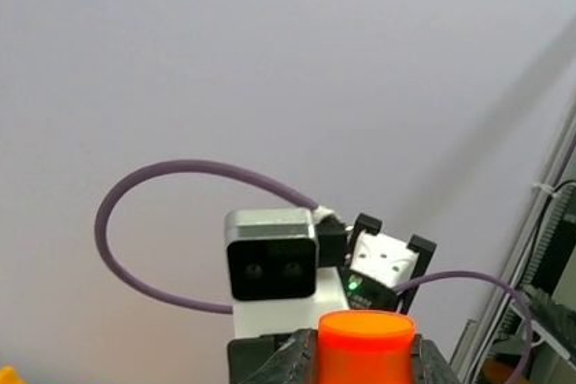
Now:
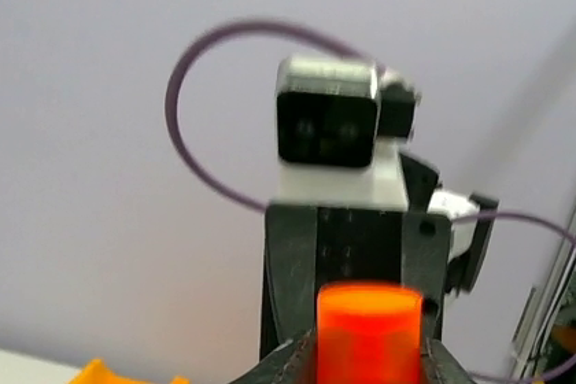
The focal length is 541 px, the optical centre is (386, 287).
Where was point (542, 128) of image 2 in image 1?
[487, 168]
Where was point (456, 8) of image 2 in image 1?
[414, 47]
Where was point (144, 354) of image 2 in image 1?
[61, 364]
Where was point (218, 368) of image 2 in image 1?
[142, 383]
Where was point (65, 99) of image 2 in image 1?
out of view
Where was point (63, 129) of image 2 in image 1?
out of view
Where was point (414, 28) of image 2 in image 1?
[373, 60]
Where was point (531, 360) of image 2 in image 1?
out of view
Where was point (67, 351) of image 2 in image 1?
out of view
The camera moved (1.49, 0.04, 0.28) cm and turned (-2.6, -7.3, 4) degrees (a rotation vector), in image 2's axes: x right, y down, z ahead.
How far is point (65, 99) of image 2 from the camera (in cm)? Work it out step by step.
Same point in image 1: out of view, so can't triangulate
Estimated depth ~ 75.7 cm
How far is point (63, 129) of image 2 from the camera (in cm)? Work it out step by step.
Same point in image 1: out of view, so can't triangulate
Estimated depth ~ 76.9 cm
